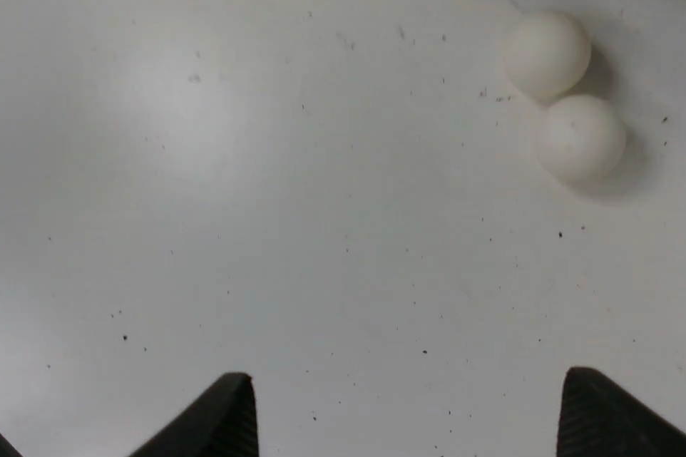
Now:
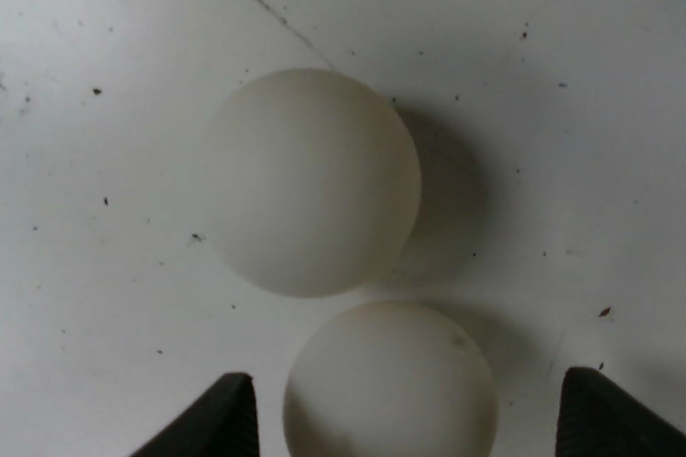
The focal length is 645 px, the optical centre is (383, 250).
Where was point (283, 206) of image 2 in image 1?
[550, 34]
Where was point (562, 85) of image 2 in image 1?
[641, 20]
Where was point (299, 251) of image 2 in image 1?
[553, 54]
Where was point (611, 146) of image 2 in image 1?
[663, 44]
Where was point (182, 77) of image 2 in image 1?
[482, 21]
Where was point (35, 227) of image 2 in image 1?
[412, 84]
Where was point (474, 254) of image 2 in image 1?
[606, 91]
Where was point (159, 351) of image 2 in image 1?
[462, 139]
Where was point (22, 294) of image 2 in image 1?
[403, 114]
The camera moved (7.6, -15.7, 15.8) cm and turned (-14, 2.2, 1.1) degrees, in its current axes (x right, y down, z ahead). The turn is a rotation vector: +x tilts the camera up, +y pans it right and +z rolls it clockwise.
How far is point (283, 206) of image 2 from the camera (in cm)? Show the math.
Same point in image 1: (550, 34)
Lens distortion: small
Without the rotation = (550, 34) rotated by (14, -2.2, -1.1) degrees = (536, -161)
Parallax in y = -161 − 206 = -367 px
Pixels from centre = -161 − 250 = -411 px
Depth = (focal length × move down − pixels from centre × move ahead) / parallax = (645 × (-15.7) − (-411) × 15.8) / (-367) = (-10126.5 − (-6493.8)) / (-367) = -3632.7 / (-367) = 9.9 cm
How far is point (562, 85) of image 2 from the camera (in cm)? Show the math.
Same point in image 1: (641, 20)
Lens distortion: small
Without the rotation = (641, 20) rotated by (14, -2.2, -1.1) degrees = (638, -179)
Parallax in y = -179 − 85 = -264 px
Pixels from centre = -179 − 250 = -429 px
Depth = (focal length × move down − pixels from centre × move ahead) / parallax = (645 × (-15.7) − (-429) × 15.8) / (-264) = (-10126.5 − (-6778.2)) / (-264) = -3348.3 / (-264) = 12.7 cm
